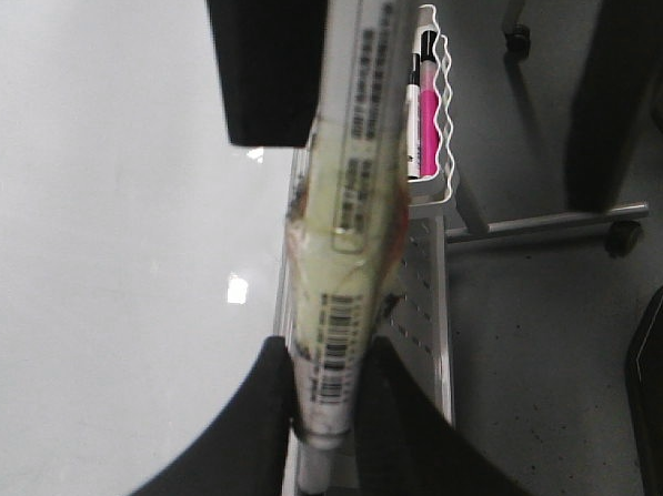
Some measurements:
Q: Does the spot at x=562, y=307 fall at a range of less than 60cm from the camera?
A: no
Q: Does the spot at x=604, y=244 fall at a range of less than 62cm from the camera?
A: no
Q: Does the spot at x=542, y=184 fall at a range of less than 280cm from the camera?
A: yes
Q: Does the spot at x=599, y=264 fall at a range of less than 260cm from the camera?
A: yes
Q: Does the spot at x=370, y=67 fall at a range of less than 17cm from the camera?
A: yes
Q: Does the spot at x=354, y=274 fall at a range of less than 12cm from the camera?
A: yes
